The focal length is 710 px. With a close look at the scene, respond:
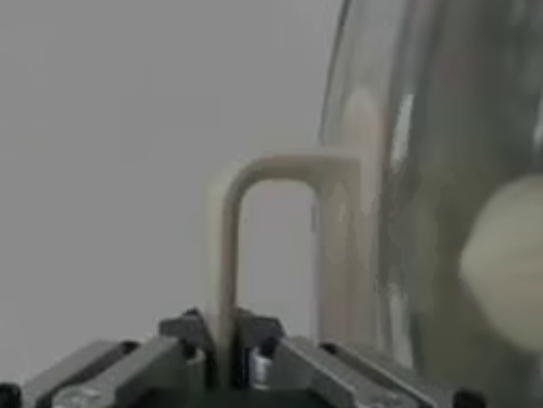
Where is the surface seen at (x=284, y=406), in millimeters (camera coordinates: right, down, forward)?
(2, 46, 167)

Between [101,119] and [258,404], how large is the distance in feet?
1.176

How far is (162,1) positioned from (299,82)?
0.113 meters

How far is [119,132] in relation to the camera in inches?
19.35

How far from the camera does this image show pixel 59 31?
47.5 centimetres

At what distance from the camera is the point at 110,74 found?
48.5 centimetres

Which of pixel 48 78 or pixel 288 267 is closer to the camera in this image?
pixel 48 78

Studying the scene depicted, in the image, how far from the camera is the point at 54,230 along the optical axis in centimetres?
49.3

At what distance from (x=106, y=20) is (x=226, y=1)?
8.6cm

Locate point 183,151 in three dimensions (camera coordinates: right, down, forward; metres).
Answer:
(-0.064, -0.038, 0.499)

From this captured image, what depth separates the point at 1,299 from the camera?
493 mm

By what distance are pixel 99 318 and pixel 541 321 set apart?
31.3 cm

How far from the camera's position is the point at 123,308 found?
50.5cm

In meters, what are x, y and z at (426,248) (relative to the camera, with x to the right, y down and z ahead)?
(0.068, 0.019, 0.327)

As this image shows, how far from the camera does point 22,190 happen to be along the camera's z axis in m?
0.487

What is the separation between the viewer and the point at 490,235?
0.973 feet

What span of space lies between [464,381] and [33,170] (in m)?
0.317

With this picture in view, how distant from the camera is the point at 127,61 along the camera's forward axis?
486mm

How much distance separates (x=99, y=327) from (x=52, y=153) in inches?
5.07
